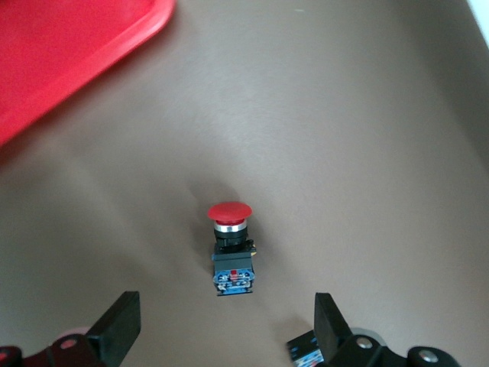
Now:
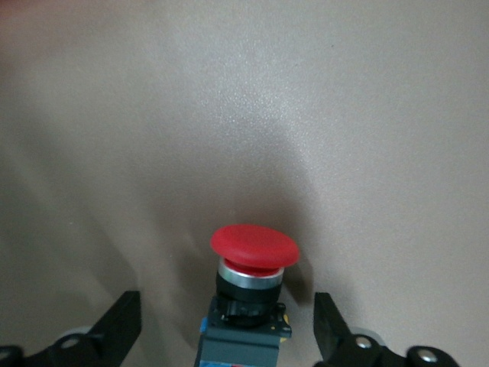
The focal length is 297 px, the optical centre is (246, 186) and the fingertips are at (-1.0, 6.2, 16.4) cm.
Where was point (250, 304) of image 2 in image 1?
[232, 239]
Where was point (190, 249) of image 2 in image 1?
[196, 221]
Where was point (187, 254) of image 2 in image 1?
[195, 224]
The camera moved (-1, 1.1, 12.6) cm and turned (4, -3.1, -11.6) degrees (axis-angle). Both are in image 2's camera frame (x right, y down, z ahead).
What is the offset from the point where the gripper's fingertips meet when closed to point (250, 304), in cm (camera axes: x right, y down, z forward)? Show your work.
Match in image 1: (232, 239)
Lens distortion: small
Corrected for the turn = (232, 239) rotated by (-4, 3.1, 11.6) degrees = (235, 258)
Disparity in y = 258 - 304 = -46 px
Pixels from centre = 258 - 186 = 72 px
Depth = (focal length * move down - pixels from centre * move ahead) / disparity = (297 * 1.1 - 72 * 12.6) / (-46) = (326.7 - 907.2) / (-46) = -580.5 / (-46) = 12.6 cm
Right of the camera = (x - centre x) * depth / focal length = (250 - 246) * 12.6 / 297 = 0.2 cm
Down from the camera = (y - centre y) * depth / focal length = (304 - 186) * 12.6 / 297 = 5.0 cm
Offset = (right, down, depth) - fingertips = (0.2, 5.0, 12.6) - (-1.0, 6.2, 16.4) = (1.2, -1.2, -3.8) cm
Is that point where the fingertips would close? maybe
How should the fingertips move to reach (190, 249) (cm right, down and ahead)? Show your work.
Match in image 1: (196, 221)
Lens distortion: small, but there's too little parallax to triangulate reliably
Estimated depth ~ 14.8 cm
Right of the camera = (x - centre x) * depth / focal length = (190 - 246) * 14.8 / 297 = -2.8 cm
Down from the camera = (y - centre y) * depth / focal length = (249 - 186) * 14.8 / 297 = 3.1 cm
Offset = (right, down, depth) - fingertips = (-2.8, 3.1, 14.8) - (-1.0, 6.2, 16.4) = (-1.8, -3.1, -1.6) cm
Is that point where the fingertips would close? no
